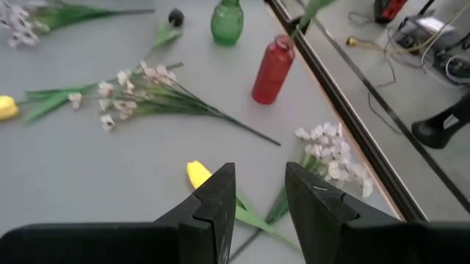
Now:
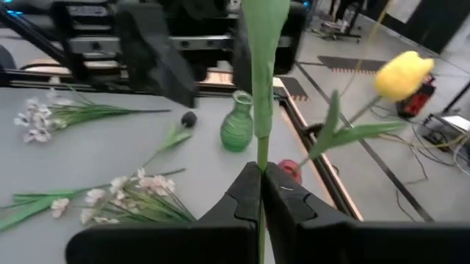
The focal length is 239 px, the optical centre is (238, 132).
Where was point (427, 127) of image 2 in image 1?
[402, 32]
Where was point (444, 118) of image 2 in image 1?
[419, 21]
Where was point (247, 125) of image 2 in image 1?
[237, 16]
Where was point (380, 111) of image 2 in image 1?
[357, 19]
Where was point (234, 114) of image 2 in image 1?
[223, 3]
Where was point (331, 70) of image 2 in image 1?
out of view
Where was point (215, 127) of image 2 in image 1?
[204, 24]
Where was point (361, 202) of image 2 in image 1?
hidden
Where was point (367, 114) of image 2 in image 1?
[345, 21]
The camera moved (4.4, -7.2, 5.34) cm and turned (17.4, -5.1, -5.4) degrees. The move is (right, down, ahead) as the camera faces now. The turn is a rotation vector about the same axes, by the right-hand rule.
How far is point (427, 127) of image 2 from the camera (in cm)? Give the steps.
Same point in image 1: (402, 32)
Lens distortion: small
Corrected for the turn = (402, 32) rotated by (-17.4, 5.1, 5.4) degrees = (428, 122)
Disparity in y = 122 - 127 = -5 px, too small to triangulate
Depth by eye ≈ 261.6 cm
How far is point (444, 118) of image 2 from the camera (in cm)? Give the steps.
Same point in image 1: (419, 21)
Lens distortion: small
Corrected for the turn = (419, 21) rotated by (-17.4, 5.1, 5.4) degrees = (445, 113)
Disparity in y = 113 - 118 = -5 px, too small to triangulate
Depth by eye ≈ 257.0 cm
